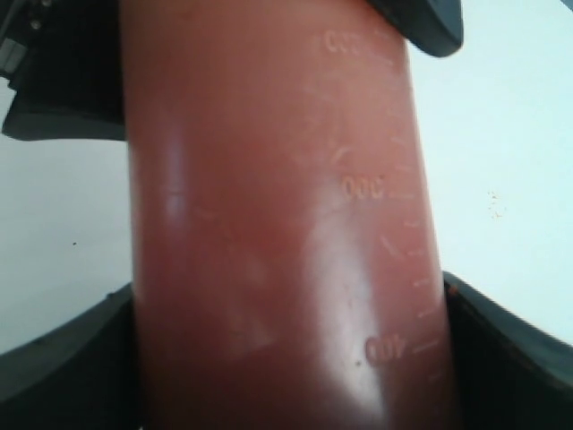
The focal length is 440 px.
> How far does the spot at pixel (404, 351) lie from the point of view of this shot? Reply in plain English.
The camera sees the spot at pixel (404, 351) at a depth of 77 mm.
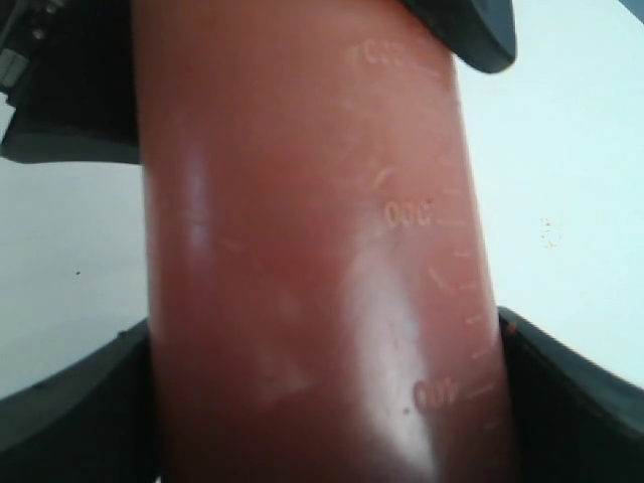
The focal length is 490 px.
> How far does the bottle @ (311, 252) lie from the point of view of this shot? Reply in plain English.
The camera sees the bottle @ (311, 252) at a depth of 76 mm.
